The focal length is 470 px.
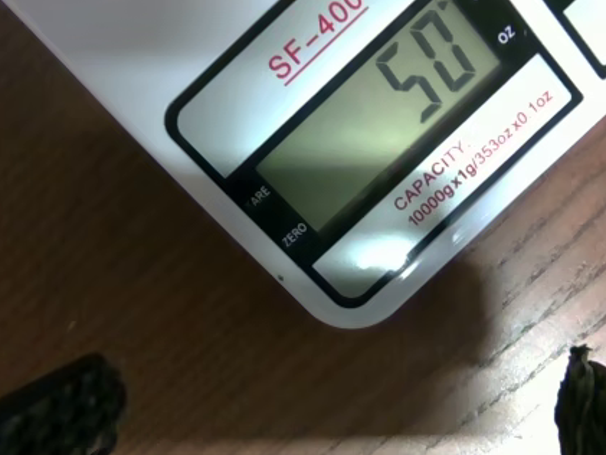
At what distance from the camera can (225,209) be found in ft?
0.313

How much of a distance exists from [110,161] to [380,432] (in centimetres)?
9.5

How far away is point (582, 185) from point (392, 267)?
0.182 feet

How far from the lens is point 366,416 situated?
0.118 metres

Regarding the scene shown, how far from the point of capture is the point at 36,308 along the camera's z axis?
0.121 metres

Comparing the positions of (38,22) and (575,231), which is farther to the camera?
(575,231)

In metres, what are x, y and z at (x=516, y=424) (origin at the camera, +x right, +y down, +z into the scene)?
(0.055, 0.051, 0.116)

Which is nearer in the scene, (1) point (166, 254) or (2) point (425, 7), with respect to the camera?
(2) point (425, 7)

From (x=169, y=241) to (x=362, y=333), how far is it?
5.3 cm

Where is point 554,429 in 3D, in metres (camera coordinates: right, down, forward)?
(0.065, 0.053, 0.116)

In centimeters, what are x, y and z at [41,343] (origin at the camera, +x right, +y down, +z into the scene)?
(-6.4, 2.9, 12.1)

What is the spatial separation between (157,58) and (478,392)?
0.107 metres

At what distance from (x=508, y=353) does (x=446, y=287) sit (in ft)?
0.078

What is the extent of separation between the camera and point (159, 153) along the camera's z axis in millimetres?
93

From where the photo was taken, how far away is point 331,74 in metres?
0.092

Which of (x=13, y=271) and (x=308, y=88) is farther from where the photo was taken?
(x=13, y=271)

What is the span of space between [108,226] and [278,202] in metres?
0.048

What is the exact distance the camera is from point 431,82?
0.305 feet

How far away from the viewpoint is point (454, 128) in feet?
0.309

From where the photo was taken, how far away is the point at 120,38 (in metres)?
0.090

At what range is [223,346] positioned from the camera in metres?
0.119
